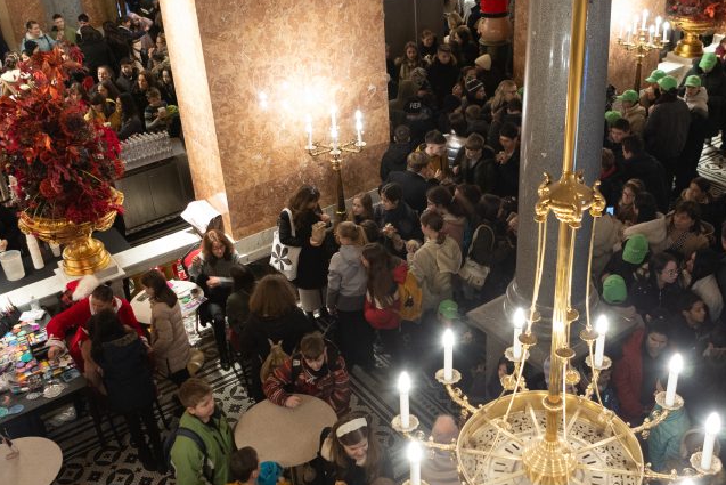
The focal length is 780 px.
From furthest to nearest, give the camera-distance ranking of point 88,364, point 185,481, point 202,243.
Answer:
1. point 202,243
2. point 88,364
3. point 185,481

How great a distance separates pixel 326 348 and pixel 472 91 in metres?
4.62

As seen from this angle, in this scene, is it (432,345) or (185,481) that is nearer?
(185,481)

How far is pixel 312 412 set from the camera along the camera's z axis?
486 centimetres

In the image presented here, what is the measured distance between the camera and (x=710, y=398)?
4739 mm

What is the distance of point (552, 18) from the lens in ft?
14.7

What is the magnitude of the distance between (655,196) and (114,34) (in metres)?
8.90

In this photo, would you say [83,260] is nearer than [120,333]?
No

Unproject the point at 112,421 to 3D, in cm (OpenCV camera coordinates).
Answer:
(-191, 137, 602)

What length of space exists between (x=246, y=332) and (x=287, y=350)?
1.10 feet

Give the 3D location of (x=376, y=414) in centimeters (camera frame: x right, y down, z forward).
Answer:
(11, 134, 607)

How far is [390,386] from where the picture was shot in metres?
6.32

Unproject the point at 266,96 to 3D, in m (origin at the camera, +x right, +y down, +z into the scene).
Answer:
(-0.89, -1.34, 7.13)

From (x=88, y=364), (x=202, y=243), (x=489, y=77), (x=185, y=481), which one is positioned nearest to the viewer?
(x=185, y=481)

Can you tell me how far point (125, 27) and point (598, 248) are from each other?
9.42 metres

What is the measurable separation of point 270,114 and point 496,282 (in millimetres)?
2654

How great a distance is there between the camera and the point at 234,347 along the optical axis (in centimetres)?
639

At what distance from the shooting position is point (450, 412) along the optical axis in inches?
230

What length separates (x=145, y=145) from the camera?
8.51m

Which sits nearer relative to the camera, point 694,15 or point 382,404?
point 382,404

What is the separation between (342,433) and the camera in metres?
4.15

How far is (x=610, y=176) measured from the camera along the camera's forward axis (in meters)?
6.99

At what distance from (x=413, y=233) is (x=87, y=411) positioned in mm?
3058
